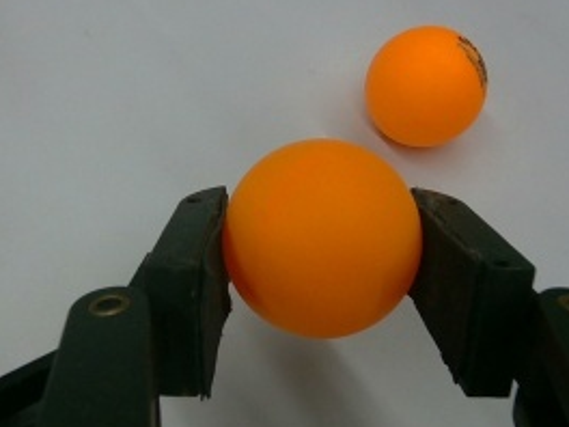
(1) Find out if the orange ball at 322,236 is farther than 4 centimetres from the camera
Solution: yes
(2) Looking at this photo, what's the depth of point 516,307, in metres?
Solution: 0.064 metres
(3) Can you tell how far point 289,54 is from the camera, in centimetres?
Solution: 18.7 centimetres
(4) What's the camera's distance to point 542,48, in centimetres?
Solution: 20.0 centimetres
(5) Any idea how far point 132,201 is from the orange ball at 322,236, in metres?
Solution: 0.101 metres
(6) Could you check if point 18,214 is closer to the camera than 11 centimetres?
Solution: no
